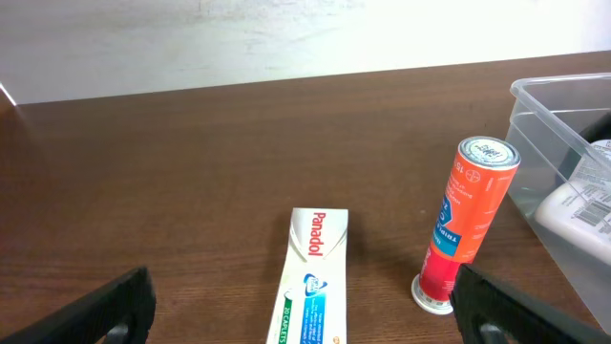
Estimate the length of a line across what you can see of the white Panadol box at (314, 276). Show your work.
Actual size: about 4.6 cm
Edges: (281, 276), (344, 276)
Apparent size = 344 - 281 = 63 px
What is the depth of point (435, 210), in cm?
30.4
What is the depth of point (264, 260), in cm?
27.6
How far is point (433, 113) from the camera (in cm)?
44.8
